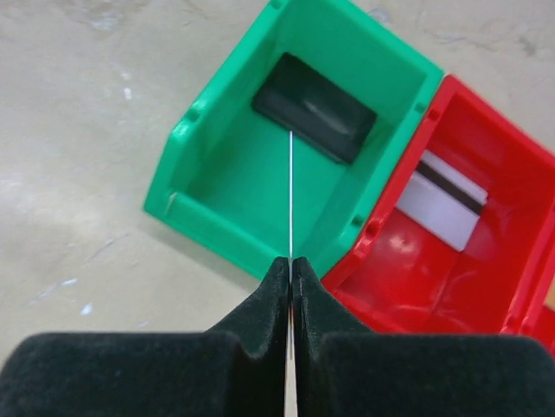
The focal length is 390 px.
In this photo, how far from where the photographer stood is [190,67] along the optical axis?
305mm

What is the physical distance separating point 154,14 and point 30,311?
233mm

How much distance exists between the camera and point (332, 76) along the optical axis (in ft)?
1.03

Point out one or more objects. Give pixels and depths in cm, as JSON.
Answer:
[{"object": "green bin", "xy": [228, 170], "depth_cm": 29.7}, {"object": "thin card", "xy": [290, 199], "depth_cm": 29.8}, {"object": "dark flat rectangle", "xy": [314, 107], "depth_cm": 31.4}, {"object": "red bin", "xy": [405, 278], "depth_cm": 30.7}, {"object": "silvery card", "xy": [443, 207], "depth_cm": 32.2}]

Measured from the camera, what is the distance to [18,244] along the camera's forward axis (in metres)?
0.26

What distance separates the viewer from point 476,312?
26.6 cm

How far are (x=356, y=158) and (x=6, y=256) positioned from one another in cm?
25.9

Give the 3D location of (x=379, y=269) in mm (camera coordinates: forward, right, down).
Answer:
(303, 81, 49)

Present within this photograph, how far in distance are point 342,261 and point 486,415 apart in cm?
19.5

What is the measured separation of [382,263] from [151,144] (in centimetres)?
19.9

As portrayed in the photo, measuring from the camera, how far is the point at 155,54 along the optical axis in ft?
0.99

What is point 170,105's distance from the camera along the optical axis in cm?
29.7

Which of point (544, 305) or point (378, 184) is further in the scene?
point (544, 305)

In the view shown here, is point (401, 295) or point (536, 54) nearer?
point (401, 295)

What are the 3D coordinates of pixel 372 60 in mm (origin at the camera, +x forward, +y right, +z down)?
(274, 67, -104)

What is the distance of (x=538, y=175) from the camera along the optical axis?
276mm

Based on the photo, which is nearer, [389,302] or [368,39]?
[368,39]

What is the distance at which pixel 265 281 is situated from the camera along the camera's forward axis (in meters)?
0.11
